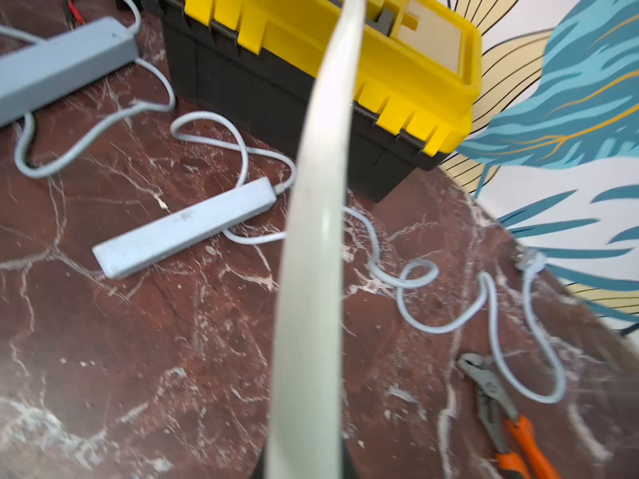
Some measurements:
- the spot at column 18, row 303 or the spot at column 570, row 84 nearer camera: the spot at column 18, row 303
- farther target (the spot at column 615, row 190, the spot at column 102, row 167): the spot at column 615, row 190
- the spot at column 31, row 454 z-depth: 18.8 cm
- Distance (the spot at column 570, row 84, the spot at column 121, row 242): 56.4 cm
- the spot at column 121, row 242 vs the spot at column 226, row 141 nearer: the spot at column 121, row 242
